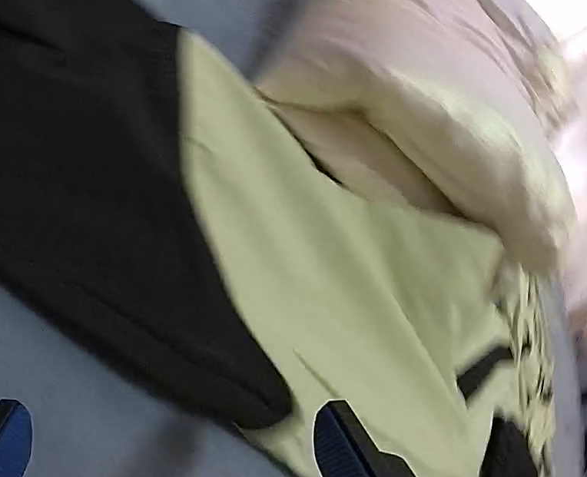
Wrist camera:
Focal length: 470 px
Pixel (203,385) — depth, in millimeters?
133 mm

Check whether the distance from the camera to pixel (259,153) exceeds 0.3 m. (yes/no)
No

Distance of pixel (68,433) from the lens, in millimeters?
97 mm

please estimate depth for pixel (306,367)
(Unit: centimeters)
17 cm

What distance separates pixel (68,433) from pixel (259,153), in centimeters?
15 cm

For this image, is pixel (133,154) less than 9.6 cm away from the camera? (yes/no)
No

